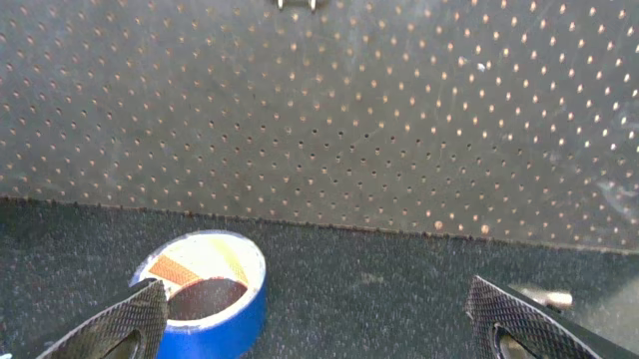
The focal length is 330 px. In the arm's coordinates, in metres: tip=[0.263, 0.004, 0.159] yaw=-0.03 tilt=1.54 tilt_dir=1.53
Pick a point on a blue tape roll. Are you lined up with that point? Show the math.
Blue tape roll: pixel (205, 290)
Going straight down, the gripper lands: below the image
Error right in the image ≈ -0.086 m
Error up in the image ≈ 0.119 m
Image right, in the arm's axes = (cos(yaw), sin(yaw)) = (cos(-0.03), sin(-0.03)) = (1.000, -0.030)
Image up, in the arm's axes = (-sin(yaw), cos(yaw)) = (0.030, 1.000)
Move = error right * image right + error up * image up = -0.086 * (1.000, -0.030) + 0.119 * (0.030, 1.000) = (-0.082, 0.122) m
New position = tip + move = (0.263, 0.004) + (-0.082, 0.122) = (0.181, 0.126) m
Distance to move = sqrt((-0.082)^2 + 0.122^2) = 0.147 m
Lined up (within 0.02 m)? 0.147 >= 0.02, so no
